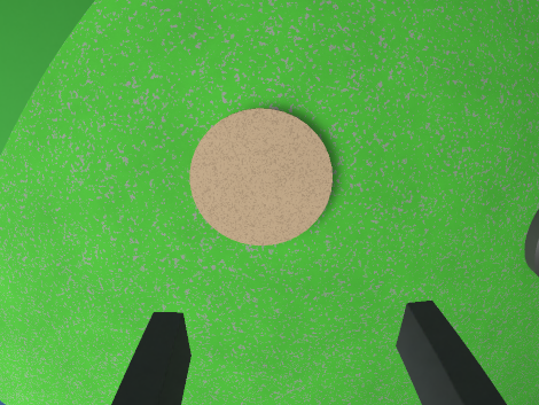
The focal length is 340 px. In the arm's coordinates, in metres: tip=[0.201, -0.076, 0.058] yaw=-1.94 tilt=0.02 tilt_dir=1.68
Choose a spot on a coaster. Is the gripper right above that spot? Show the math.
Coaster: pixel (260, 177)
Where the gripper would land: (278, 183)
Gap right in the image ≈ -0.012 m
Gap up in the image ≈ 0.005 m
Image right, in the arm's axes = (cos(yaw), sin(yaw)) = (cos(-1.94), sin(-1.94)) = (-0.361, -0.933)
Image up, in the arm's axes = (-sin(yaw), cos(yaw)) = (0.933, -0.361)
Move = gap right × image right + gap up × image up = -0.012 × (-0.361, -0.933) + 0.005 × (0.933, -0.361) = (0.009, 0.009) m
Goal = tip + move = (0.201, -0.076) + (0.009, 0.009) = (0.210, -0.067) m
Length of the move = √(0.009² + 0.009²) = 0.013 m
Lined up (within 0.02 m)? 0.013 < 0.02, so yes
